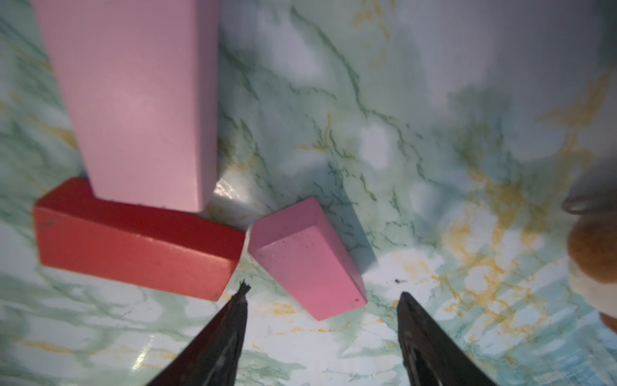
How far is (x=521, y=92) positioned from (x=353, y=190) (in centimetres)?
6.5

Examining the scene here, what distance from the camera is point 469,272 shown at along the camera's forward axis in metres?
0.128

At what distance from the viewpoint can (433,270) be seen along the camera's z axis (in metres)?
0.123

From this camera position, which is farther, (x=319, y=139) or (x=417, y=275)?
(x=417, y=275)

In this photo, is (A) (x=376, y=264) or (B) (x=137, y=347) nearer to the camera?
(A) (x=376, y=264)

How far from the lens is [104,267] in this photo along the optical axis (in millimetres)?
80

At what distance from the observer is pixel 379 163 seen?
8.2cm

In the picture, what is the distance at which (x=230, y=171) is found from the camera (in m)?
0.079

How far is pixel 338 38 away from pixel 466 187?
7.8 cm

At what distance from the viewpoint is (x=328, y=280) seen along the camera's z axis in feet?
0.298

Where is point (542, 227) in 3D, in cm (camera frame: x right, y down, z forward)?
(11.6, 2.2, 11.1)

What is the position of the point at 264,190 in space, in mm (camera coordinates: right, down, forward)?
(-21, 3, 84)

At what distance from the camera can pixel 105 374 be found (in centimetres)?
15.5

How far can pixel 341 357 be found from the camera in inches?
7.05

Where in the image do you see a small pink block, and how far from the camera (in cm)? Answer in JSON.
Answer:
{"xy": [307, 257], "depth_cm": 8.2}

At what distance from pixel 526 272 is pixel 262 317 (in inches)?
6.52

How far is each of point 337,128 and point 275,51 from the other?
0.093 ft

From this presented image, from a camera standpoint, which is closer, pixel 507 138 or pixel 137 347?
pixel 507 138
